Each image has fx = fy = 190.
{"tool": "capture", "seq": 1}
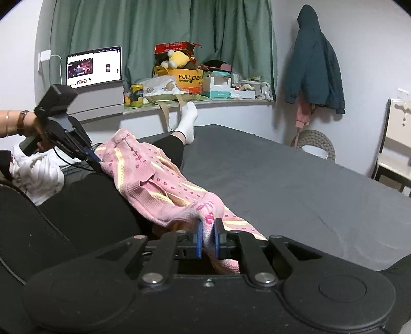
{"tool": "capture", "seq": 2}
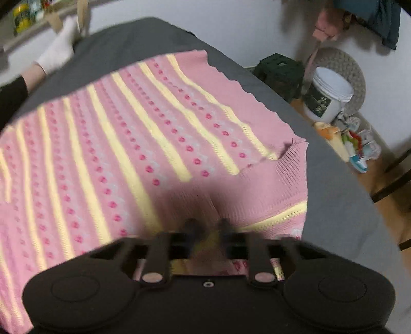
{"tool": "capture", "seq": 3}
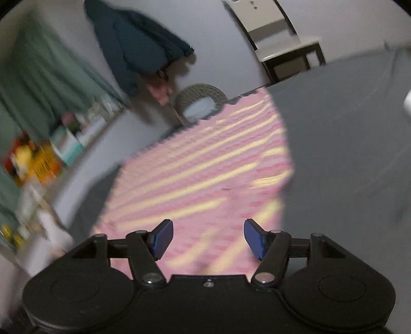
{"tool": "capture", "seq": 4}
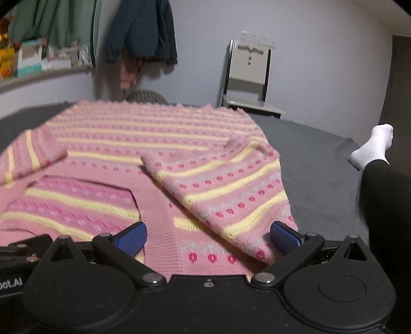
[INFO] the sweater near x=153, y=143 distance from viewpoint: 28.3 cm
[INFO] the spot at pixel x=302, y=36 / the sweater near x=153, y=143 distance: 195.2 cm
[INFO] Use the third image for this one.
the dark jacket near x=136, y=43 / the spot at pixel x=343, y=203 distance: 135.9 cm
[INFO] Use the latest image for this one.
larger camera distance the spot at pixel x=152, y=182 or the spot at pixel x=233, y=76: the spot at pixel x=233, y=76
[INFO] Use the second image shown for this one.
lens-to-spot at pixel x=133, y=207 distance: 16.7 cm
